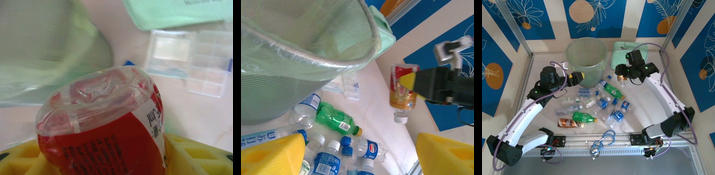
Operator: Which do the jaws come closer to, the red-labelled bottle at (x=403, y=91) or the blue-labelled bottle at (x=368, y=148)?
[a] the blue-labelled bottle [b] the red-labelled bottle
Robot: b
